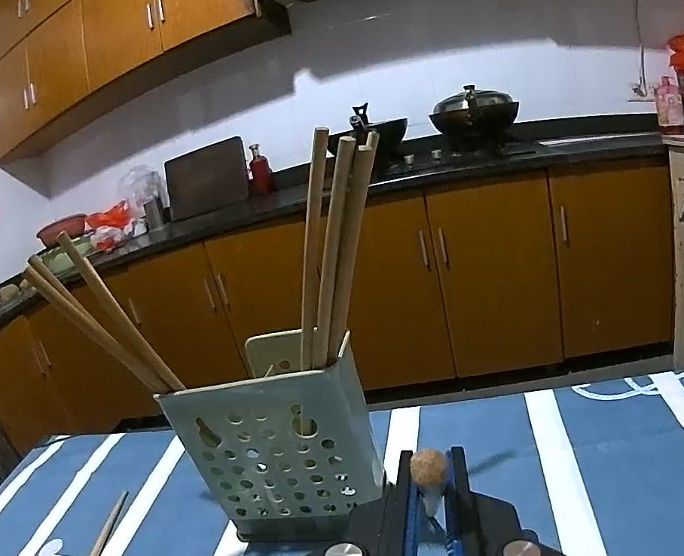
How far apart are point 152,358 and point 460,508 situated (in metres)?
0.23

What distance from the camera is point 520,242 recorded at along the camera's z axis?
1354mm

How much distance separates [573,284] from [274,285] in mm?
982

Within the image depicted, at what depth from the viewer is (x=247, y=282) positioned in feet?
5.17

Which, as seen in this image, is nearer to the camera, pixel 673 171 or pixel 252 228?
pixel 673 171

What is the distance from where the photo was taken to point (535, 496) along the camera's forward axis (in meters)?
0.29

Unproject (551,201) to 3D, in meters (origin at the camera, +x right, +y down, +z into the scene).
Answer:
(0.617, -0.247, 1.292)

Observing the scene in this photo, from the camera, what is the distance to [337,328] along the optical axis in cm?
24.9

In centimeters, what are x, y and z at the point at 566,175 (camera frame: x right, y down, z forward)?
(65.4, -32.6, 125.6)

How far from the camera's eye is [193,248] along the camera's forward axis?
62.23 inches

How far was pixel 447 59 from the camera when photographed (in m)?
1.73

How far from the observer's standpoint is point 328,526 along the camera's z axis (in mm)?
302

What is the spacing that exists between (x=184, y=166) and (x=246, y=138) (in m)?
0.33

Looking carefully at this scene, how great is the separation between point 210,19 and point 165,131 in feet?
2.30

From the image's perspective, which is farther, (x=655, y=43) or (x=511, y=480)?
(x=655, y=43)

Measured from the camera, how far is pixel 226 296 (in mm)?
1610

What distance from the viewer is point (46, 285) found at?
23.1cm

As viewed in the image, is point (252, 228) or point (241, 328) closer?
point (252, 228)

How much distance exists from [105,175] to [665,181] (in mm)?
2493

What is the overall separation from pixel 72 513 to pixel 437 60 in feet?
6.19

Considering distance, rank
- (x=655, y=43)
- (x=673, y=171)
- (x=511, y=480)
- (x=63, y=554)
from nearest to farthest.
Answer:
1. (x=511, y=480)
2. (x=63, y=554)
3. (x=673, y=171)
4. (x=655, y=43)

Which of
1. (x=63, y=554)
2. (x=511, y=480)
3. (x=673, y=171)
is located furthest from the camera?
(x=673, y=171)

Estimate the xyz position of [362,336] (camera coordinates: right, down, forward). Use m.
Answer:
(0.069, 0.197, 1.566)
